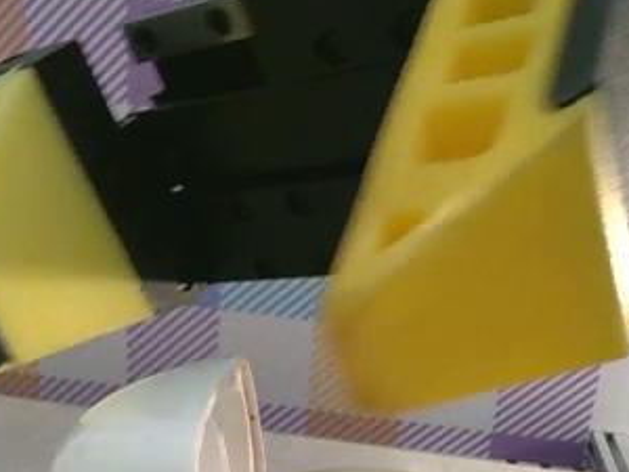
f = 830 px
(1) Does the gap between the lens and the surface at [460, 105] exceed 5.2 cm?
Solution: Yep.
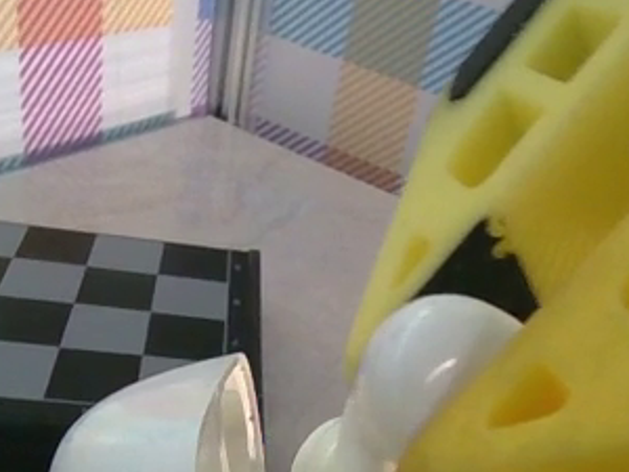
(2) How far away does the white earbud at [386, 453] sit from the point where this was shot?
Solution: 6.4 cm.
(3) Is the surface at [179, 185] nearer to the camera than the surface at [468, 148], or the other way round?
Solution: The surface at [468, 148].
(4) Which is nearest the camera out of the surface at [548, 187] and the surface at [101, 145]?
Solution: The surface at [548, 187].
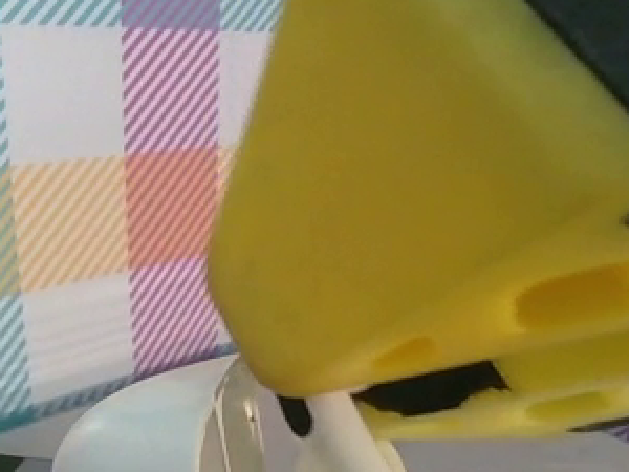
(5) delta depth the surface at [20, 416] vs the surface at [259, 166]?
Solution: 53.0 cm.
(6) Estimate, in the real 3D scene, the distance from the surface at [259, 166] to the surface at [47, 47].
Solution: 53.6 cm.
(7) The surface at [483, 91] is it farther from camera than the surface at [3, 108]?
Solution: Nope.
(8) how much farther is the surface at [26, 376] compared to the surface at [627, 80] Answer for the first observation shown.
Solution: 71.4 cm.
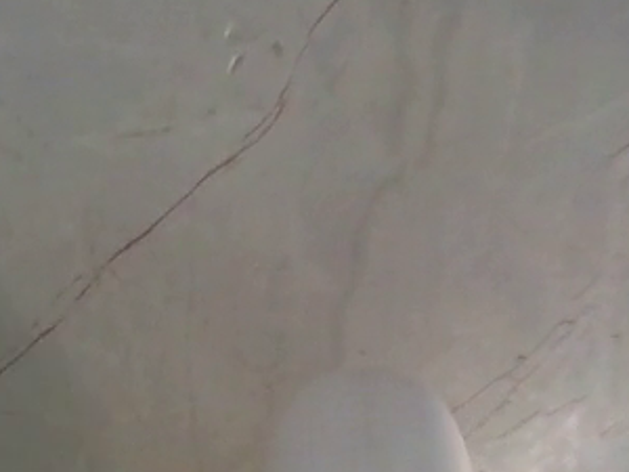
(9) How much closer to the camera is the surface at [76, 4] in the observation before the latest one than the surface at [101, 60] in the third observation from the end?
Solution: 18.5 cm.
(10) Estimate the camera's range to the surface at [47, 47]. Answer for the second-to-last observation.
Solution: 56.1 cm.
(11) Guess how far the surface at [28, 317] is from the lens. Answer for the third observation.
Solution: 58.7 cm.
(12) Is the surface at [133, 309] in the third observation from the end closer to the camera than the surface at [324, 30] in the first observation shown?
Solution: Nope.
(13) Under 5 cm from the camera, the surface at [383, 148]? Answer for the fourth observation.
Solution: Nope.
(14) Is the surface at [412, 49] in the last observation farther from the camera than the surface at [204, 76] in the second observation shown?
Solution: Nope.
